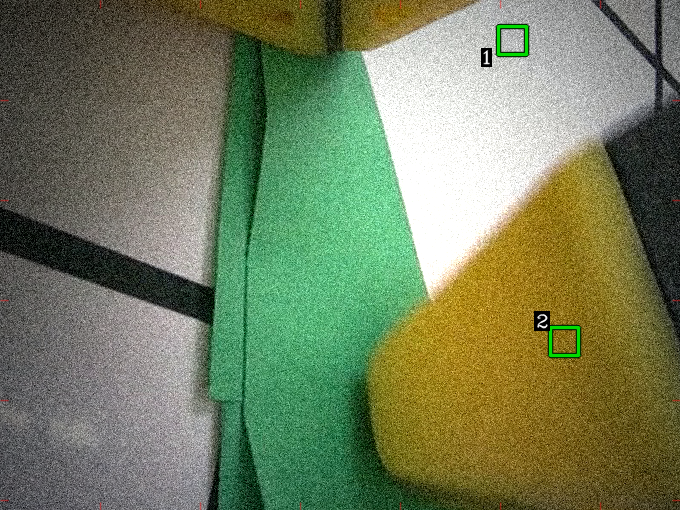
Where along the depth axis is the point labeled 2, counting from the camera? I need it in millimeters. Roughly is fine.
60 mm
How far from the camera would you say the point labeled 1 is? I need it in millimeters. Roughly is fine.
129 mm
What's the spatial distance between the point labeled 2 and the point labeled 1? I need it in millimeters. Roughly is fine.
85 mm
